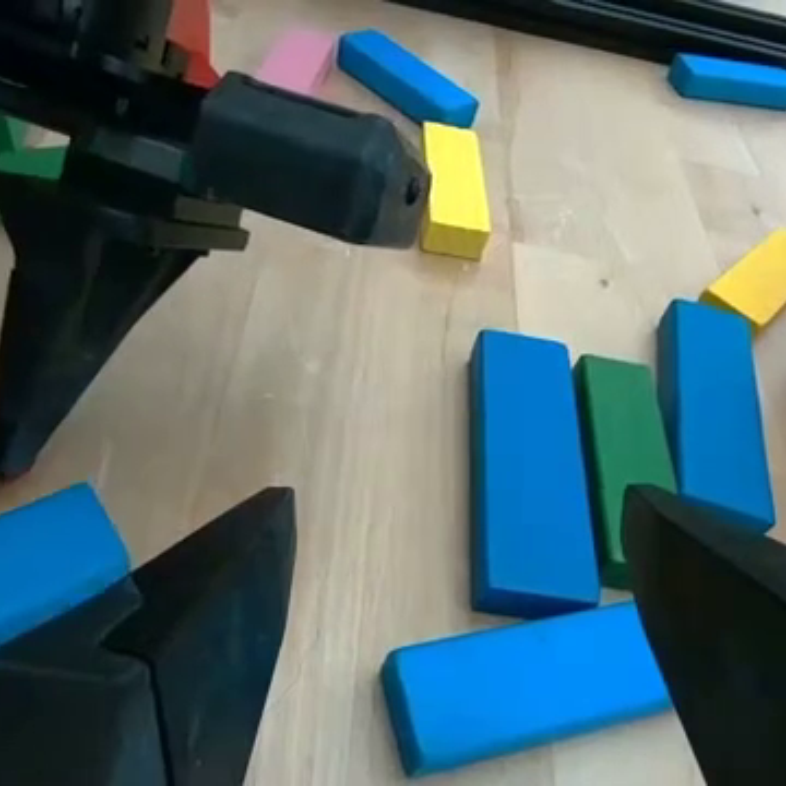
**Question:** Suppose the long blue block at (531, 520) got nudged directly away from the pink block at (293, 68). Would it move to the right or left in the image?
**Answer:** right

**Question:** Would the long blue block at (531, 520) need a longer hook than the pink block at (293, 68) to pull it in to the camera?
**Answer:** no

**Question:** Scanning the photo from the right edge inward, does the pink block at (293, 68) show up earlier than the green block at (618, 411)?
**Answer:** no

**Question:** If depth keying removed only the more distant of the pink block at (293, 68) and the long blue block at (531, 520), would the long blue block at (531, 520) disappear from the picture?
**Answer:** no

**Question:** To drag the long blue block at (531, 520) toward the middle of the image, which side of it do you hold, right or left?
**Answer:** left

